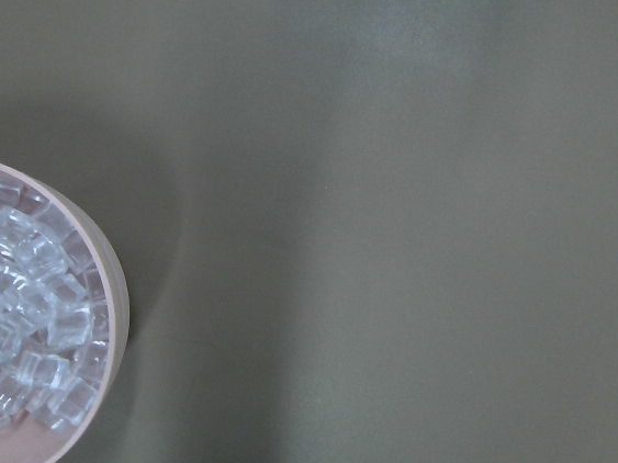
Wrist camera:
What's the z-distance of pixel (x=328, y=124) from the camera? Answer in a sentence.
It's 0.374m away.

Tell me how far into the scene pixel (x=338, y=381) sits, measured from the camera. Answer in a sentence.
The camera is 0.382m from pixel (x=338, y=381).

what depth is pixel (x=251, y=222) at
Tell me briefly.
Roughly 0.380m.

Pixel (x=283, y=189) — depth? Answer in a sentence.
Its depth is about 0.378m.

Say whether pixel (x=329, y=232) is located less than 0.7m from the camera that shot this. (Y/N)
Y.

